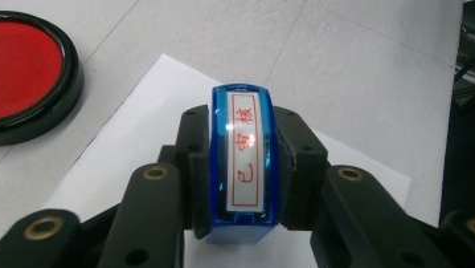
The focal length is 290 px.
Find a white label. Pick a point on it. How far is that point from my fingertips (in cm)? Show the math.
Where the fingertips would meet: pixel (230, 146), depth ≈ 10.8 cm
White label: pixel (246, 169), depth ≈ 9.4 cm
Ahead = object depth - fingertip depth = 9.4 - 10.8 = -1.4 cm
Right of the fingertips ≈ 0.5 cm
Down from the fingertips ≈ 0.8 cm
Distance = √(ahead² + right² + down²) = √((-1.4)² + 0.5² + 0.8²) = 1.7 cm
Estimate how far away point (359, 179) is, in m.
0.075
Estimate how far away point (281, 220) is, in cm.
9.4
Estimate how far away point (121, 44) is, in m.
0.160
